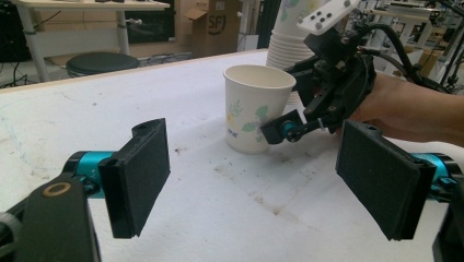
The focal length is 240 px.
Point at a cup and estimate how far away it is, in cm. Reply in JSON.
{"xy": [253, 94], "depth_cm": 21.6}
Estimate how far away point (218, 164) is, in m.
0.241
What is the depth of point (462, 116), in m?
0.227
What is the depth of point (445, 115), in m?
0.228
